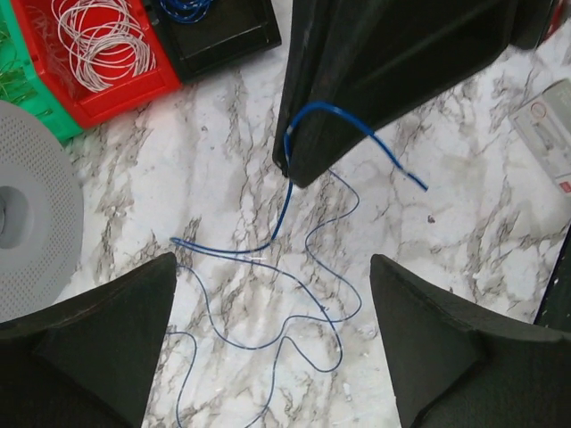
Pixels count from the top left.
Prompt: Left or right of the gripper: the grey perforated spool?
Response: left

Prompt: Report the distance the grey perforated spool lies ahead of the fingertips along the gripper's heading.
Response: 15.3 cm

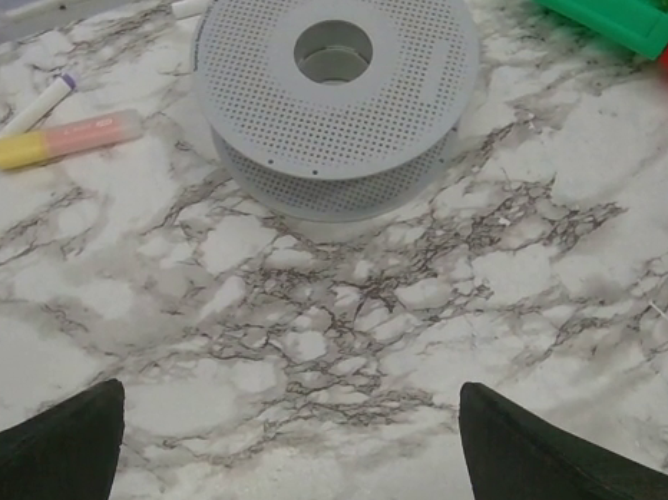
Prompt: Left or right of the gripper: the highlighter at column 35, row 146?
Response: left

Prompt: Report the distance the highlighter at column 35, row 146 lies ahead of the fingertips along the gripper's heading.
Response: 30.5 cm

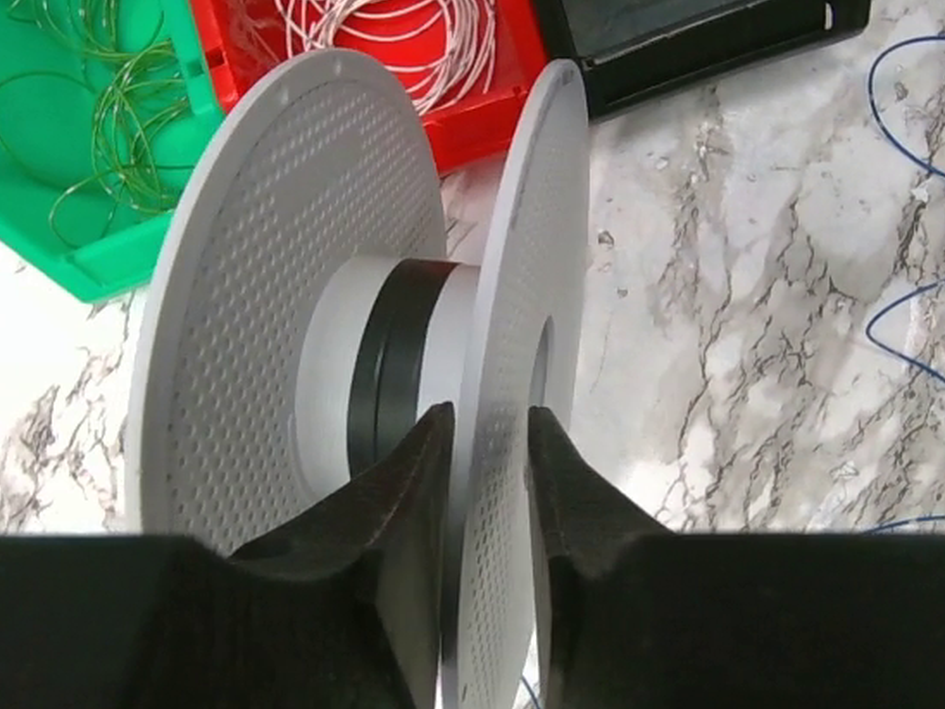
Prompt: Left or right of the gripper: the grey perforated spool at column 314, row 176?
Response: left

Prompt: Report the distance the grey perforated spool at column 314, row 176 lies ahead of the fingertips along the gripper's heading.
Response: 5.9 cm

